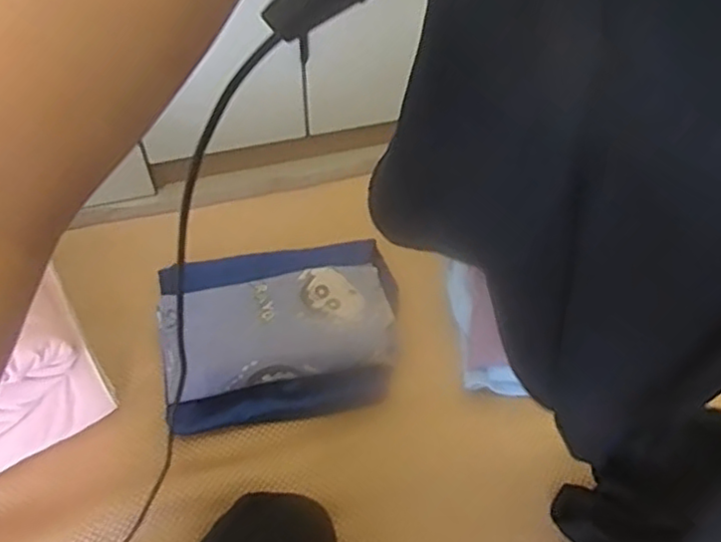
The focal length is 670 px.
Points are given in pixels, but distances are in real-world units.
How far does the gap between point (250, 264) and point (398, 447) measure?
33.1 centimetres

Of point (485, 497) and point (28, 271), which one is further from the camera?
point (485, 497)

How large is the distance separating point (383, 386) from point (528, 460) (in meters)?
0.207

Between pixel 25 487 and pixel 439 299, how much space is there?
56.5 cm

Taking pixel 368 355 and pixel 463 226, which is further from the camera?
pixel 368 355

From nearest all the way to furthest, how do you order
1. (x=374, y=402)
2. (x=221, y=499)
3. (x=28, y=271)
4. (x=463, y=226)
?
(x=28, y=271) < (x=463, y=226) < (x=221, y=499) < (x=374, y=402)

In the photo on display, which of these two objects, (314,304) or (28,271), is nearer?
(28,271)

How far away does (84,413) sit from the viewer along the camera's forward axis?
0.837 m

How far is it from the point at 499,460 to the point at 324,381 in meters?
0.247

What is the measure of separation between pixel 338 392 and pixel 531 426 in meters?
0.254

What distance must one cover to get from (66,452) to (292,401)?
276mm

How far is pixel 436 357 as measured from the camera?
35.47 inches

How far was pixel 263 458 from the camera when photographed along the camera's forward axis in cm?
83.1

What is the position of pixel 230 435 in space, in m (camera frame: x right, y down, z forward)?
(-0.160, 0.204, 0.834)

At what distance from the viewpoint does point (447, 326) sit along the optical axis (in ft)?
3.034

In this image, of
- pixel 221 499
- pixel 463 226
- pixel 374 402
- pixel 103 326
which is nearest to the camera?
pixel 463 226

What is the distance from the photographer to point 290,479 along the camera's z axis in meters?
0.828

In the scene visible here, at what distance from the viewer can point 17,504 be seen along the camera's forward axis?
77.8 centimetres

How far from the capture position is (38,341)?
730 mm

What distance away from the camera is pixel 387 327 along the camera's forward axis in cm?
92.2

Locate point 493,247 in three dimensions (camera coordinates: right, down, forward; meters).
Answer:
(0.087, -0.015, 0.436)

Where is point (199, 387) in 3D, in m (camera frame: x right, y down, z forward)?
(-0.202, 0.147, 0.855)

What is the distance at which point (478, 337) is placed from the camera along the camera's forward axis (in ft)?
2.973
